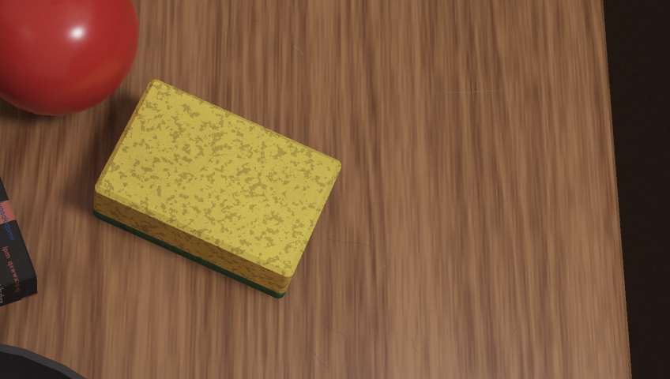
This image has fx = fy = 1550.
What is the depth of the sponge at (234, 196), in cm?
63.0
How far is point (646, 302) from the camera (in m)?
1.042
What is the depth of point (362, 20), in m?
0.706
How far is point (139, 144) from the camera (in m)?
0.631
